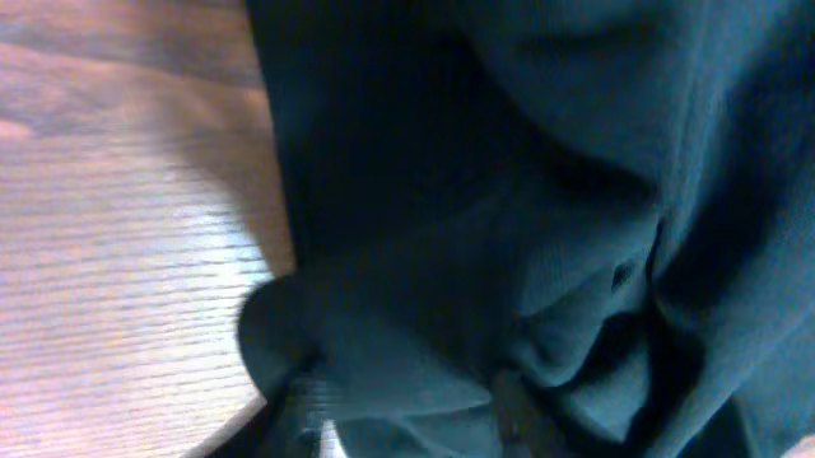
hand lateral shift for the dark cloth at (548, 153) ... Right: 4 cm.
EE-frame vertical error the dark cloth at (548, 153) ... Up: 4 cm.
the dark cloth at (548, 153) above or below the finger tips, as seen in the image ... Above.
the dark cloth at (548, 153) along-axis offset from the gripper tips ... 4 cm.
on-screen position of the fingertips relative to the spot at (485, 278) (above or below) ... Below.
